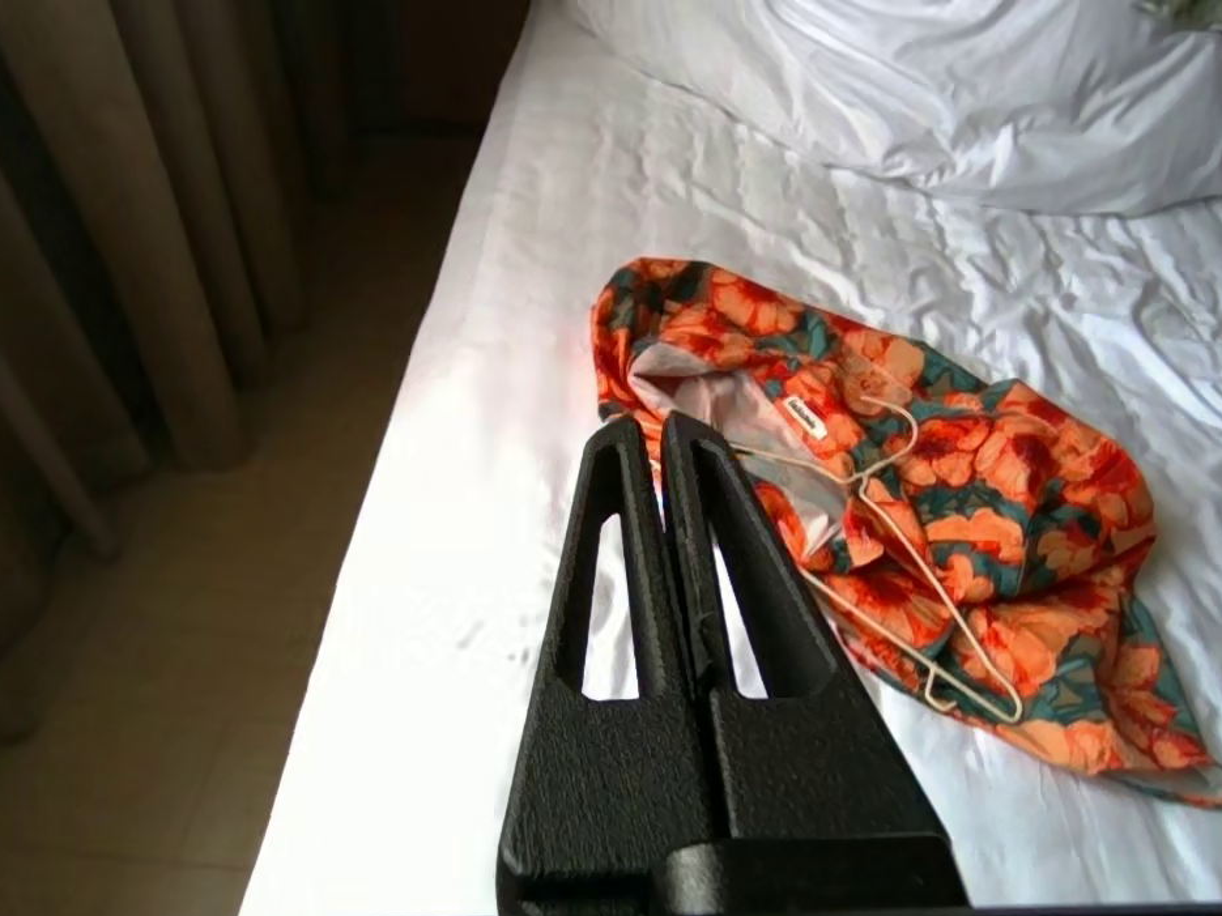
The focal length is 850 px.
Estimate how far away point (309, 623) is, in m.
1.329
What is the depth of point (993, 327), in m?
0.922
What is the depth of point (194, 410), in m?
1.347
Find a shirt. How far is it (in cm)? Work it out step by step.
Position in the image: (996, 523)
Opposite edges: (592, 308), (1171, 664)
Size in the image = sqrt((1171 - 592)^2 + (664 - 308)^2) = 680 px
Actual size ≈ 57.4 cm
Distance = focal length * actual size / size in the image = 850 * 57.4 / 680 = 71.8 cm
